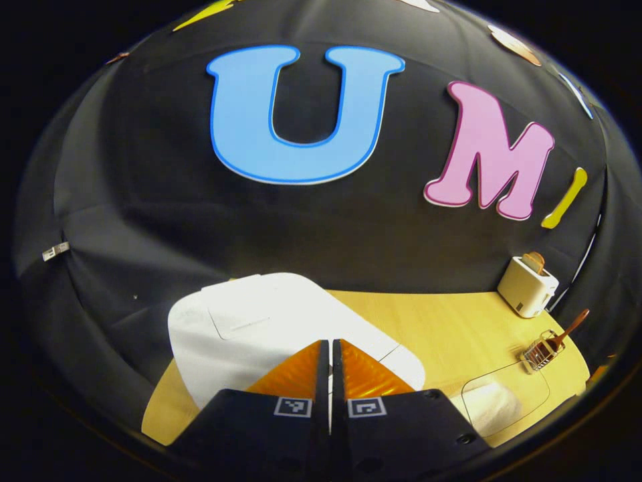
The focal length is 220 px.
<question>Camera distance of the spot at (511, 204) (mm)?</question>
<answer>350 mm.</answer>
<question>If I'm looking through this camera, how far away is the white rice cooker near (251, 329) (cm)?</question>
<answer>21.5 cm.</answer>
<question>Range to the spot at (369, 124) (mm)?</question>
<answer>292 mm.</answer>
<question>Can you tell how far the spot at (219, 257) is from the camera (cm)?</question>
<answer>49.0 cm.</answer>
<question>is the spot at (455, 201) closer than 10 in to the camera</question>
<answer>No.</answer>
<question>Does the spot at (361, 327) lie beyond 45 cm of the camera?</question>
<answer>No.</answer>
